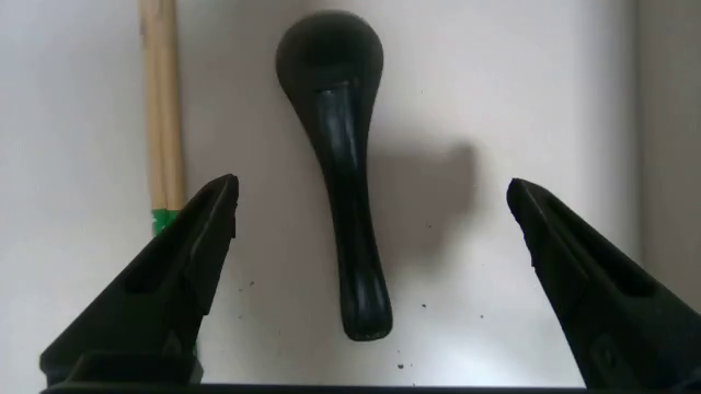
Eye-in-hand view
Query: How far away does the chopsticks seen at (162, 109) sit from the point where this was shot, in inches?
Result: 6.4 in.
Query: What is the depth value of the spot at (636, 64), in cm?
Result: Around 16.1 cm.
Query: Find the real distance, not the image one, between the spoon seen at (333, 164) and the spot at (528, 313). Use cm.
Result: About 11.7 cm.
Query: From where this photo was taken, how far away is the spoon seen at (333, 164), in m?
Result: Roughly 0.150 m from the viewpoint.
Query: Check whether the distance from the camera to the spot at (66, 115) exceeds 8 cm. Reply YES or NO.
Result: YES
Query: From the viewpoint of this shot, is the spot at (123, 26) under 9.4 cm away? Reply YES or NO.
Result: NO
